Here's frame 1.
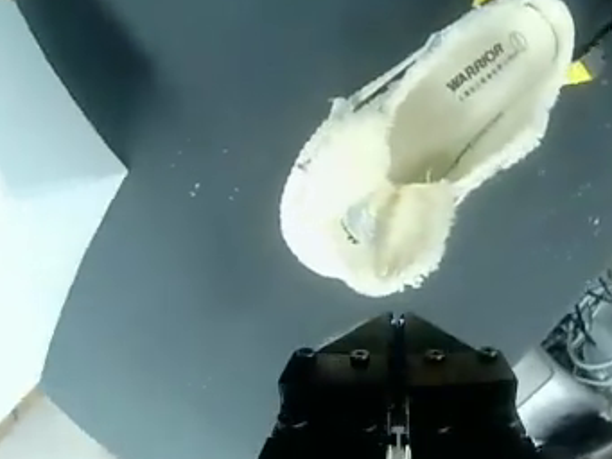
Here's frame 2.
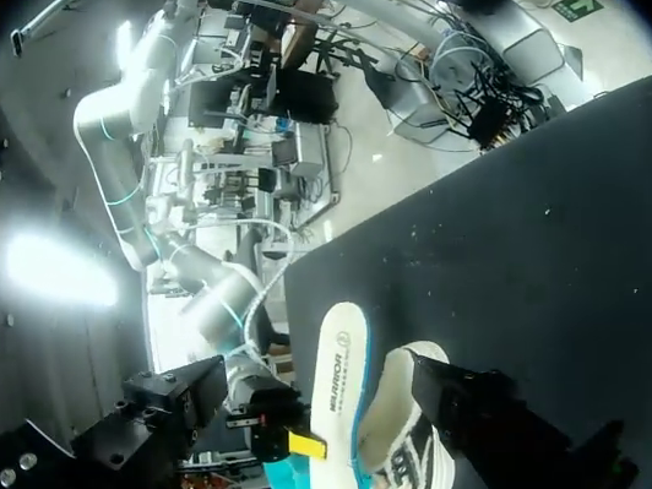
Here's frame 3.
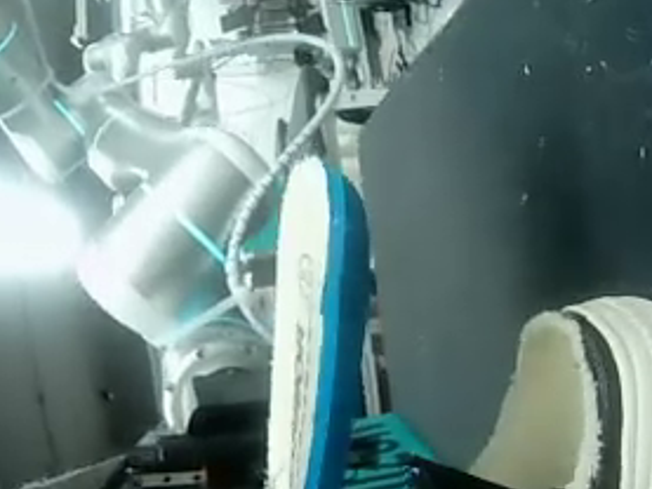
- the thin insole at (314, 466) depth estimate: 10 centimetres.
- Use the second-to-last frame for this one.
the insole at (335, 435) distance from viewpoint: 17 centimetres.
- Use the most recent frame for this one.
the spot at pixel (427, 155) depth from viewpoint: 43 centimetres.
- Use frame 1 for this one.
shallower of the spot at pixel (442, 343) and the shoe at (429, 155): The spot at pixel (442, 343).
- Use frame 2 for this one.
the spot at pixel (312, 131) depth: 205 centimetres.
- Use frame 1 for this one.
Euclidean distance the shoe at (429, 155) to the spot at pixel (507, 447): 22 centimetres.
